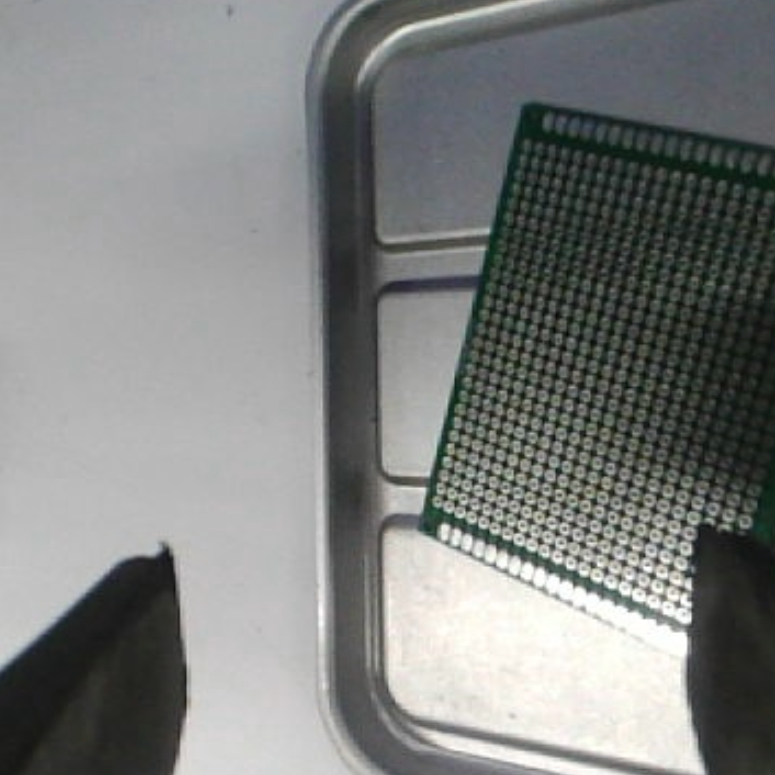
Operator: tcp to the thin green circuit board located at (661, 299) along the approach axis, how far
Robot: 67 millimeters
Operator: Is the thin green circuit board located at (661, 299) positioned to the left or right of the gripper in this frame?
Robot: Right
